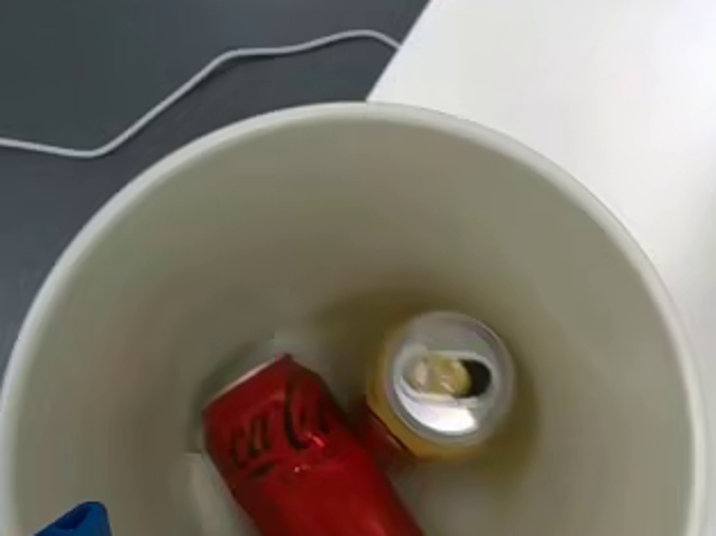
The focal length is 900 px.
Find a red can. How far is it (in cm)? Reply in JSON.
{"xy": [280, 445], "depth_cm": 39.9}
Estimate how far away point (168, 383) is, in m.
0.37
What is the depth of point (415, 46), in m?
0.56
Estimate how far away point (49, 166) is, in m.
1.26
